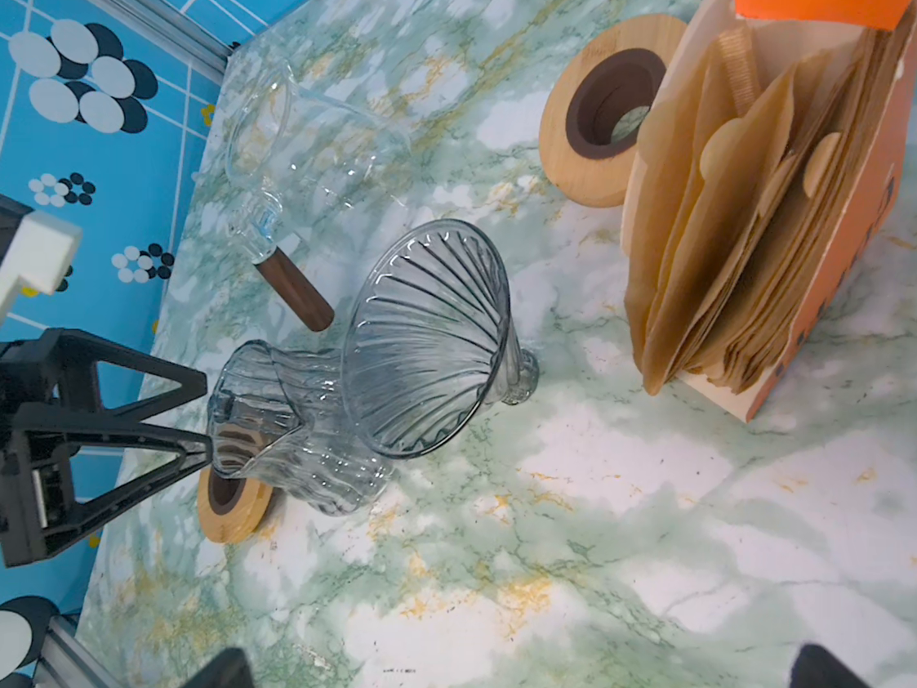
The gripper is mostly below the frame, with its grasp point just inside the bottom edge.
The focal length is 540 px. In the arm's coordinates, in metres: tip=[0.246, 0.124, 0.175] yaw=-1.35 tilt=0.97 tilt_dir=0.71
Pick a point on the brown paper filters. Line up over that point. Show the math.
Brown paper filters: pixel (735, 243)
Where the gripper would land: (747, 615)
Gap right in the image ~ 0.030 m (as if seen from straight overhead; perspective puts the point's pixel left of the landing spot)
Gap up in the image ~ 0.114 m
Image right, in the arm's axes = (cos(yaw), sin(yaw)) = (cos(-1.35), sin(-1.35)) = (0.219, -0.976)
Image up, in the arm's axes = (-sin(yaw), cos(yaw)) = (0.976, 0.219)
Move = gap right * image right + gap up * image up = 0.030 * (0.219, -0.976) + 0.114 * (0.976, 0.219) = (0.118, -0.004) m
Goal = tip + move = (0.246, 0.124) + (0.118, -0.004) = (0.364, 0.120) m
Distance to move = sqrt(0.118**2 + (-0.004)**2) = 0.118 m
Lined up already (within 0.02 m)? 0.118 >= 0.02, so no
